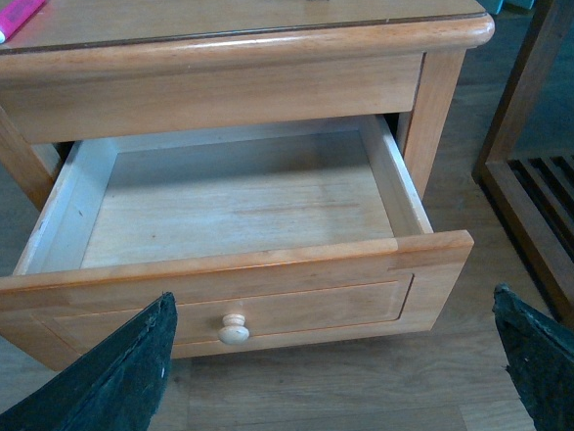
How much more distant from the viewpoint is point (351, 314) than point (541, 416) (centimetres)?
26.2
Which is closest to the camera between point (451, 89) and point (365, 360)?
point (451, 89)
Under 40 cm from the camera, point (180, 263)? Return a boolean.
true
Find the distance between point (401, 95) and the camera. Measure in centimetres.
36.7
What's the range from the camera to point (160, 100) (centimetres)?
35.2
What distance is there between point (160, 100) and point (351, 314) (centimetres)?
25.6
